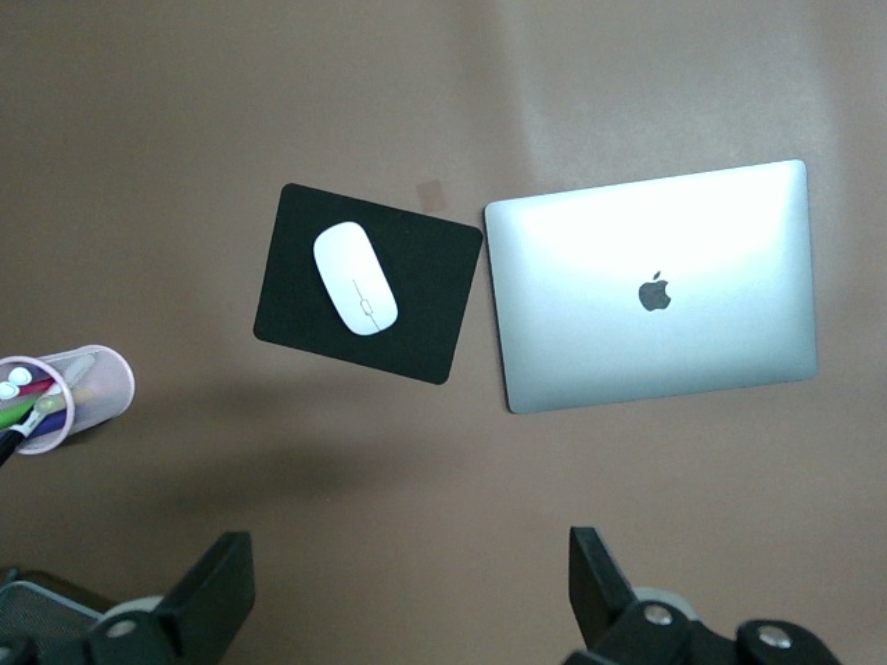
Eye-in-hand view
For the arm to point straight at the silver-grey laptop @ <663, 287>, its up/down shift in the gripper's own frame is 80 millimetres up.
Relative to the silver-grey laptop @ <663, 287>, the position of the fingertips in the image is lower.
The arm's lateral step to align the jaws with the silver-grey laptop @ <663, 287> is 218 millimetres right.
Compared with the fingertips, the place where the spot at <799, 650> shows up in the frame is lower.
